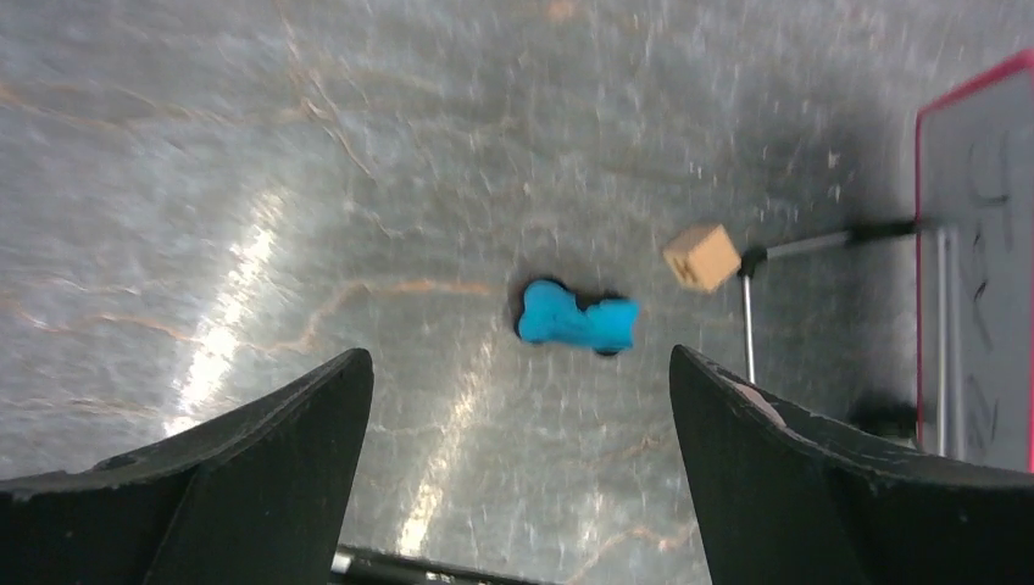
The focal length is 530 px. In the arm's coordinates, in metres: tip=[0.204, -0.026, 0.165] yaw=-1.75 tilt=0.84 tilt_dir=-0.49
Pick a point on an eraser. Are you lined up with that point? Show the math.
Eraser: at (577, 321)
Spot straight below the gripper: (430, 303)
Error right in the image ≈ 0.081 m
Error up in the image ≈ -0.012 m
Image right, in the arm's axes = (cos(yaw), sin(yaw)) = (cos(-1.75), sin(-1.75)) = (-0.178, -0.984)
Image up, in the arm's axes = (-sin(yaw), cos(yaw)) = (0.984, -0.178)
Move = error right × image right + error up × image up = 0.081 × (-0.178, -0.984) + (-0.012) × (0.984, -0.178) = (-0.026, -0.078) m
Target = tip + move = (0.204, -0.026) + (-0.026, -0.078) = (0.178, -0.104) m
Distance to move = √((-0.026)² + (-0.078)²) = 0.082 m
Lined up (within 0.02 m)? 0.082 ≥ 0.02, so no
